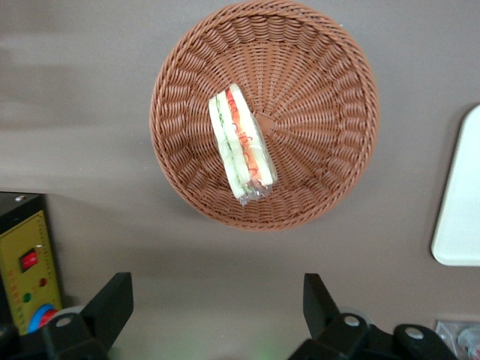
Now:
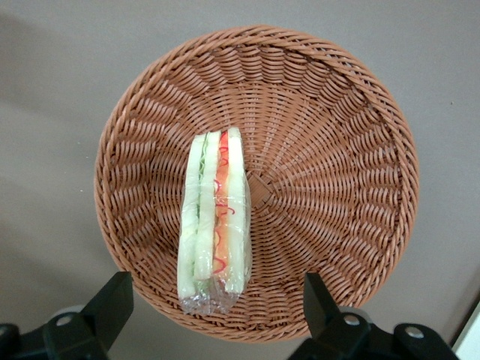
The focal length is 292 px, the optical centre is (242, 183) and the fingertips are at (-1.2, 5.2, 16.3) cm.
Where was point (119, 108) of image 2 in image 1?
[154, 99]
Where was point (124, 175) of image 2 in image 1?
[172, 144]
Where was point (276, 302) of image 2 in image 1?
[304, 196]
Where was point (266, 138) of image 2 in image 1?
[257, 83]
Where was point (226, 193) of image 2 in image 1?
[242, 128]
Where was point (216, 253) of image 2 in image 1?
[249, 166]
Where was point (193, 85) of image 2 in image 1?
[195, 65]
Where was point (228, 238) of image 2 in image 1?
[253, 153]
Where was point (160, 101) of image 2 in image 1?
[177, 85]
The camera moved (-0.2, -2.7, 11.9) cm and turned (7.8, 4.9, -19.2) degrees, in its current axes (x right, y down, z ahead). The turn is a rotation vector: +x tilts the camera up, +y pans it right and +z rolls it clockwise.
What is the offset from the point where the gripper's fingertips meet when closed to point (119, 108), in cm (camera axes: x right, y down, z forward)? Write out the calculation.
Same point in image 1: (154, 99)
Lens distortion: small
Without the rotation = (154, 99) rotated by (-7.8, -4.9, 19.2) degrees = (156, 111)
Shift in x = 156 - 119 = 37 px
Pixels from centre = 156 - 242 = -86 px
Depth = (focal length · move right - pixels from centre · move ahead) / shift = (292 · (-0.2) - (-86) · 11.9) / 37 = (-58.4 - (-1023.4)) / 37 = 965 / 37 = 26.1 cm
Right of the camera = (x - centre x) · depth / focal length = (119 - 242) · 26.1 / 292 = -11.0 cm
Down from the camera = (y - centre y) · depth / focal length = (108 - 183) · 26.1 / 292 = -6.7 cm
Offset = (right, down, depth) - fingertips = (-11.0, -6.7, 26.1) - (-1.2, 5.2, 16.3) = (-9.8, -11.9, 9.8) cm
Would closing now pinch that exact spot? no
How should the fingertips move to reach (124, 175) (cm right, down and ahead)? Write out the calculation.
Same point in image 1: (172, 144)
Lens distortion: small
Without the rotation = (172, 144) rotated by (-7.8, -4.9, 19.2) degrees = (157, 158)
Shift in x = 157 - 124 = 33 px
Pixels from centre = 157 - 242 = -85 px
Depth = (focal length · move right - pixels from centre · move ahead) / shift = (292 · (-0.2) - (-85) · 11.9) / 33 = (-58.4 - (-1011.5)) / 33 = 953.1 / 33 = 28.9 cm
Right of the camera = (x - centre x) · depth / focal length = (124 - 242) · 28.9 / 292 = -11.7 cm
Down from the camera = (y - centre y) · depth / focal length = (175 - 183) · 28.9 / 292 = -0.8 cm
Offset = (right, down, depth) - fingertips = (-11.7, -0.8, 28.9) - (-1.2, 5.2, 16.3) = (-10.5, -6.0, 12.6) cm
Would closing now pinch that exact spot? no
